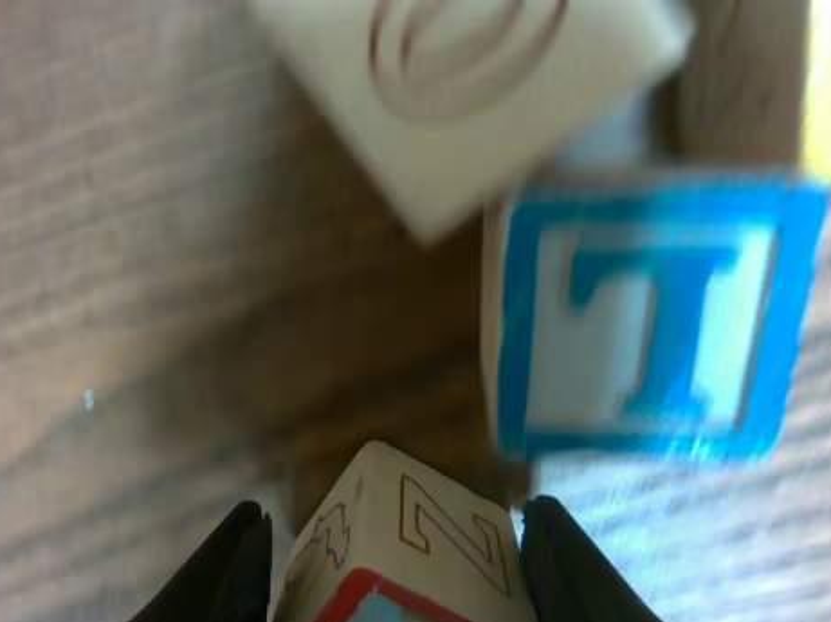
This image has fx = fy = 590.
In this wrist-cam shot, is the block at (648, 273) on the left or the right side of the fingers? right
In the wrist image, what vertical offset does the block at (648, 273) have from the end effector's pointing axis (cm)? Number only. Count up as positive. 5.2
